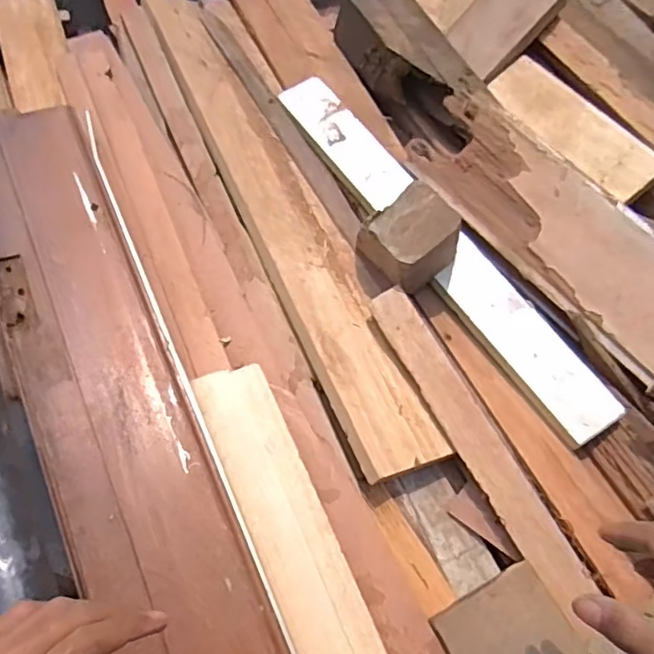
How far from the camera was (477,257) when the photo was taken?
2.150 feet

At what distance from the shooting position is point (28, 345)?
492 millimetres

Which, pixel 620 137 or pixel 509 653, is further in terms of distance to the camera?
pixel 620 137

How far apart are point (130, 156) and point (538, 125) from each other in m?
0.510

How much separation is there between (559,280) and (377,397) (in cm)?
26.1

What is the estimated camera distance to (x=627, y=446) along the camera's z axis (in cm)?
58.5

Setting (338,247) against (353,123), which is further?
(353,123)

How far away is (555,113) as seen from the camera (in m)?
0.780

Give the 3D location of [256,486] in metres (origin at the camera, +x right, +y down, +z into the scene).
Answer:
(-0.063, 0.141, 0.486)

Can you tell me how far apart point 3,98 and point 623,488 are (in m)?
0.818

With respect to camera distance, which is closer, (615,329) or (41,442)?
(41,442)

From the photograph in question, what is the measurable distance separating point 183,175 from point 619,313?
0.504 meters

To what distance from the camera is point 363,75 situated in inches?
33.11

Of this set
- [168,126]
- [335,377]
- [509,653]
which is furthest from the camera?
[168,126]

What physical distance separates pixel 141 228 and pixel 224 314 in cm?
12.7

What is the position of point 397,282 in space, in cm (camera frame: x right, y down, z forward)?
(7.3, -4.4, 61.3)

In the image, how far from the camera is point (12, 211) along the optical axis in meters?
0.553

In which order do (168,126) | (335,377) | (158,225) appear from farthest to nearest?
(168,126)
(158,225)
(335,377)

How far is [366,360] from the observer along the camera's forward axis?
0.586 m

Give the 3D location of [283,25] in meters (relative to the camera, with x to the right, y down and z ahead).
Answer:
(-0.065, -0.431, 0.893)

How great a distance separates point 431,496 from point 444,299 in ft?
0.724

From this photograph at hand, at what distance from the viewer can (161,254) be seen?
0.598 meters

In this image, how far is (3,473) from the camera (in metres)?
0.338
